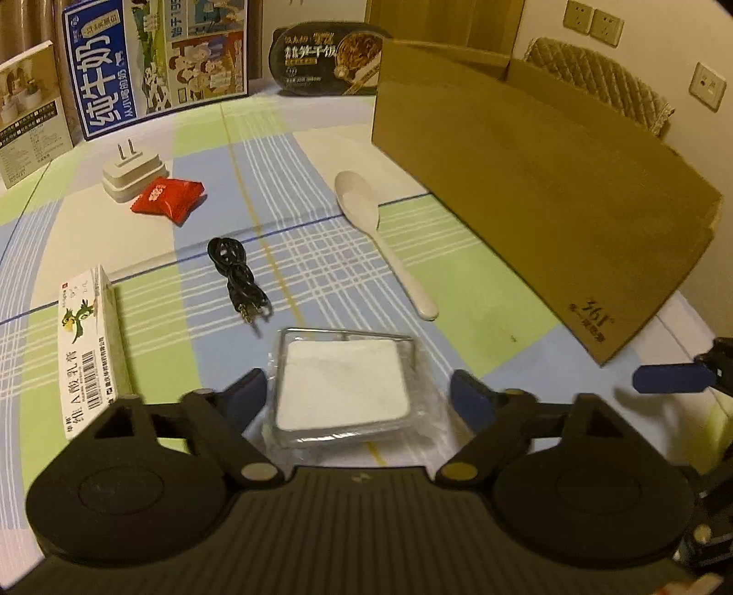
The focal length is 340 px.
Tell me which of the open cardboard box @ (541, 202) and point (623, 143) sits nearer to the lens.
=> The open cardboard box @ (541, 202).
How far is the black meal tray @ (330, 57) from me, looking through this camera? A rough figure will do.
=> 17 in.
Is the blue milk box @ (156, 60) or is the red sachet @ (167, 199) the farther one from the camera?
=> The blue milk box.
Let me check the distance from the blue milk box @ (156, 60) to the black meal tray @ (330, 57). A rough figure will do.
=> 11 in.
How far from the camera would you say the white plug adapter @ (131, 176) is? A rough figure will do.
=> 10 in.
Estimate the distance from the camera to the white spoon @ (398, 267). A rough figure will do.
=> 10 in.
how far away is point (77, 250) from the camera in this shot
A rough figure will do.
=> 9 in.
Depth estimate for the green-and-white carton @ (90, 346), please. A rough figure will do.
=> 6 in.
